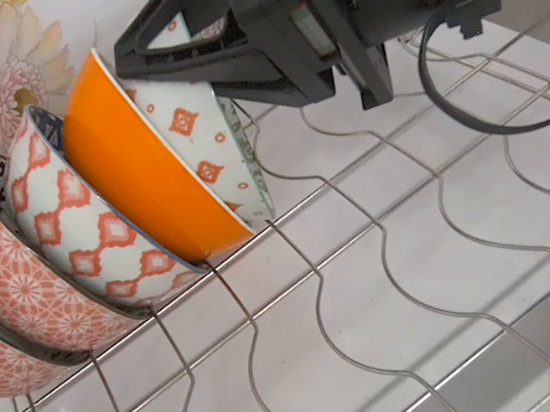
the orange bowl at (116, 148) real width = 0.036 m
